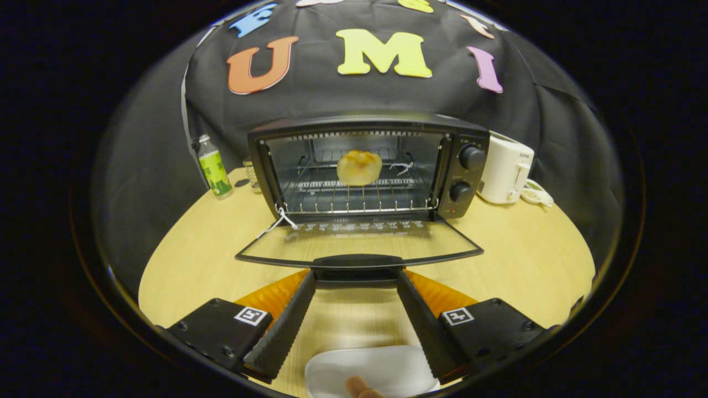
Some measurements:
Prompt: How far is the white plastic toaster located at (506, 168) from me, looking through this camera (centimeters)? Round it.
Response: 27 cm

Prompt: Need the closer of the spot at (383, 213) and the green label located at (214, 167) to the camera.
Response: the spot at (383, 213)

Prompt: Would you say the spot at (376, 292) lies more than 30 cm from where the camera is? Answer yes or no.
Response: no

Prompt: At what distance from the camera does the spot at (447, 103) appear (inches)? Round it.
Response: 19 in

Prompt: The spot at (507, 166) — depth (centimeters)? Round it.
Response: 26 cm

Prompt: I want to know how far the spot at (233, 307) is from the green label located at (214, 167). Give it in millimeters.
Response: 445 mm

